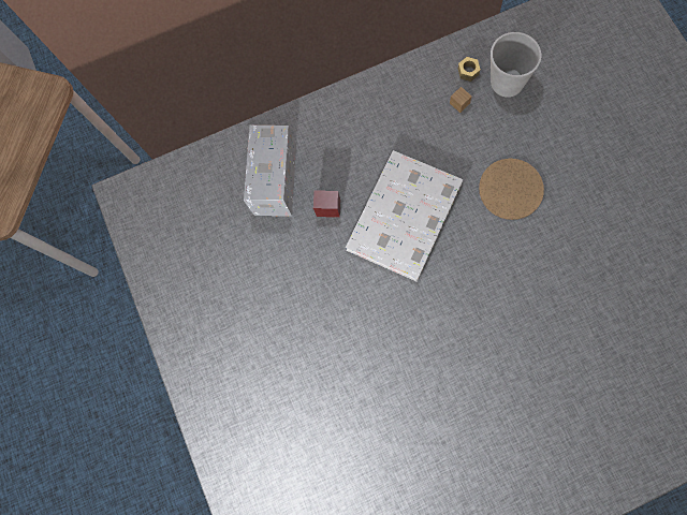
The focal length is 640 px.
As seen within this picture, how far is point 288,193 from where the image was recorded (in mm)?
981

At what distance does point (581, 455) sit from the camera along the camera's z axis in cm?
89.0

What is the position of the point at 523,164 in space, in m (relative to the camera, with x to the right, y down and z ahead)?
(0.286, -0.148, 1.002)

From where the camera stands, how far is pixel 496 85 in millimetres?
1014

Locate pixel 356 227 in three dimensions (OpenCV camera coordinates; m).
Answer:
(0.021, -0.046, 0.985)

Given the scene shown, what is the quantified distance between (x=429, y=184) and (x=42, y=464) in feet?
4.926

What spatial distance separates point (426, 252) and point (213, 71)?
77.6cm

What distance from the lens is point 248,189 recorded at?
0.955 meters

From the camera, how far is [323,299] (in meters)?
0.979

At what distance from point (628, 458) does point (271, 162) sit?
671mm

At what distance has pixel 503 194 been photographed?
992 mm

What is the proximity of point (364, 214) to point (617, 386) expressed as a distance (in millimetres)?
455

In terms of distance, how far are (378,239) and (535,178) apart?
26.9 cm

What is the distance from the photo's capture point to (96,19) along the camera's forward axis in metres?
1.197

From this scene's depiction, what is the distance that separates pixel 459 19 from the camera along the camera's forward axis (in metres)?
1.683

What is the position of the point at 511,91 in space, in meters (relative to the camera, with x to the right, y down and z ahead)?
(0.270, -0.268, 1.014)

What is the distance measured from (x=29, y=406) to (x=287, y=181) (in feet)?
4.511

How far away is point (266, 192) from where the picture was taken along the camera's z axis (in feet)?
3.120
